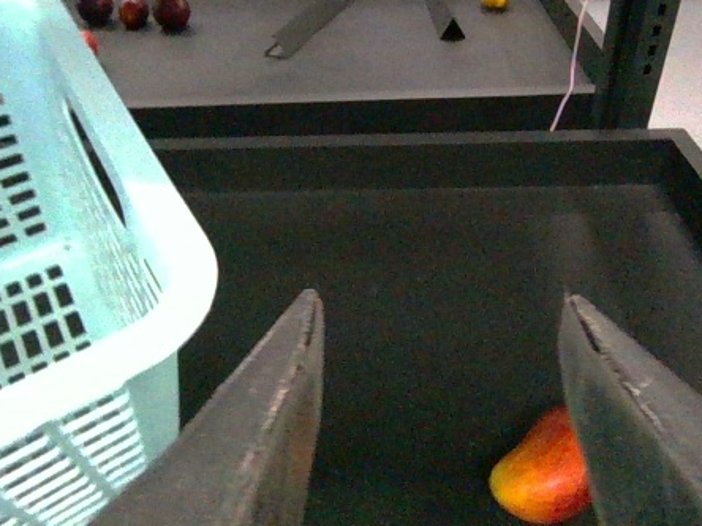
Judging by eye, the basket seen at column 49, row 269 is 44.0 centimeters from the camera.
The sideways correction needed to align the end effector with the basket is 24.6 centimeters to the left.
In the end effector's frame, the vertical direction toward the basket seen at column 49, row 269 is down.
